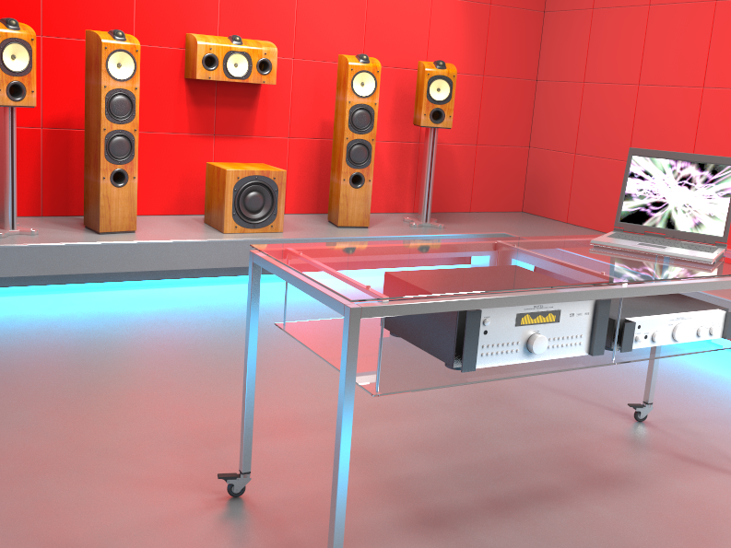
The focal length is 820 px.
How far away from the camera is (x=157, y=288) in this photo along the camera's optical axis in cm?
425

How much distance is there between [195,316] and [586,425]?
185cm

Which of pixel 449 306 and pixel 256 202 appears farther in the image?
pixel 256 202

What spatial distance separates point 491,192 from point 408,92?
3.49 ft

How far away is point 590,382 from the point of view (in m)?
3.33

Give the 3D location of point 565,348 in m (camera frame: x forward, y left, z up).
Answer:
(1.98, -0.48, -0.18)

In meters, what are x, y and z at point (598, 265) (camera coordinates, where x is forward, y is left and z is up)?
(2.14, -0.61, 0.02)

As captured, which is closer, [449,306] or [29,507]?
[449,306]

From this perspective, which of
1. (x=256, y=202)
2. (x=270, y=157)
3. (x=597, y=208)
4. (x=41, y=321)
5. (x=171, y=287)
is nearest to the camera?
(x=41, y=321)

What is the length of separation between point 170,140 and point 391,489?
10.4 feet

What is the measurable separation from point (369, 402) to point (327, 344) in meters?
0.99

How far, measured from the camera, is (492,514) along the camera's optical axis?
223 cm

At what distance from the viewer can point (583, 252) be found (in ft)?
7.57

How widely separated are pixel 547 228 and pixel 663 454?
3.03 metres

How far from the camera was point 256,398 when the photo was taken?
9.51ft

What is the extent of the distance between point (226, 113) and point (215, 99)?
4.3 inches

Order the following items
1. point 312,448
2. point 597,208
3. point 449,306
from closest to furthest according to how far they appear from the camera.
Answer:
point 449,306 → point 312,448 → point 597,208

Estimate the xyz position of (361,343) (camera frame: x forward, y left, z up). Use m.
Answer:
(2.03, 0.01, -0.17)

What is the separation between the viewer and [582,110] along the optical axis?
571 cm

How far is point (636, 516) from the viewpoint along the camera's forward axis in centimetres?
228

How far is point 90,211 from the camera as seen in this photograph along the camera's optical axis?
432cm

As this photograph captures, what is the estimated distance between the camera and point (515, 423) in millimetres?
2856

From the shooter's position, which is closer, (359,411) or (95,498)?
(95,498)
